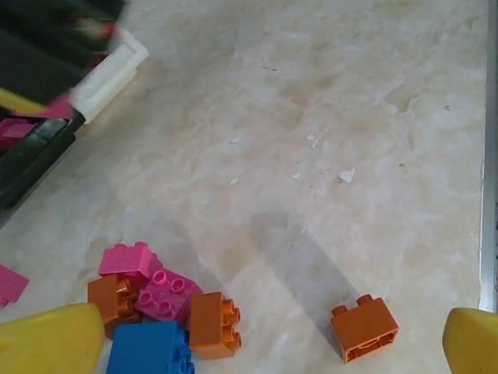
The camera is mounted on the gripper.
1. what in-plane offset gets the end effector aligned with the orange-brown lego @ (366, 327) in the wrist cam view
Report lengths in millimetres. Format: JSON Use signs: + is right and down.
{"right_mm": 51, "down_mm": 71}
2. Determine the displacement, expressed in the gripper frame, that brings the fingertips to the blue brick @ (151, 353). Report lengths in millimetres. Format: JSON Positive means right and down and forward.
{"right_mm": -69, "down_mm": 93, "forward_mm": 67}
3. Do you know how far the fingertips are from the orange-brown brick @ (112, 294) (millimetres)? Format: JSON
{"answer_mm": 167}
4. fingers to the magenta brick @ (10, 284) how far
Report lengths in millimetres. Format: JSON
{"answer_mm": 263}
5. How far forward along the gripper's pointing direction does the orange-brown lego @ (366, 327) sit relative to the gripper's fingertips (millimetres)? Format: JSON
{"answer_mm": 66}
